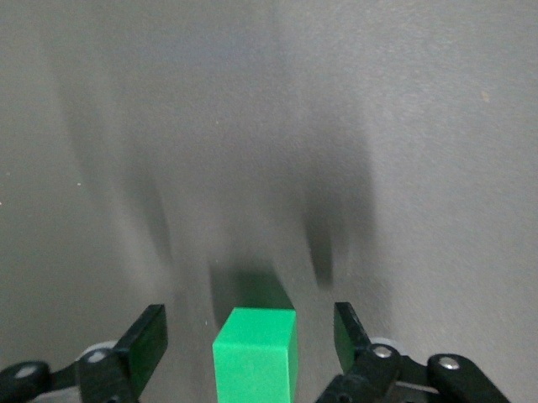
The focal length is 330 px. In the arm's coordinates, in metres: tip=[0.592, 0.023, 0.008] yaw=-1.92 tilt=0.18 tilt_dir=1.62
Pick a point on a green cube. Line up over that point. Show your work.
Green cube: at (255, 346)
Where the gripper would land: (251, 328)
Offset right in the picture ≈ 0.006 m
Offset up in the picture ≈ 0.001 m
Picture right, in the arm's axes = (cos(yaw), sin(yaw)) = (cos(-1.92), sin(-1.92)) = (-0.342, -0.940)
Picture up, in the arm's axes = (-sin(yaw), cos(yaw)) = (0.940, -0.342)
Move = offset right × picture right + offset up × picture up = 0.006 × (-0.342, -0.940) + 0.001 × (0.940, -0.342) = (-0.001, -0.006) m
Target = tip + move = (0.592, 0.023) + (-0.001, -0.006) = (0.591, 0.017) m
Length of the move = √((-0.001)² + (-0.006)²) = 0.006 m
Lined up before moving (within 0.02 m)? 0.006 < 0.02, so yes
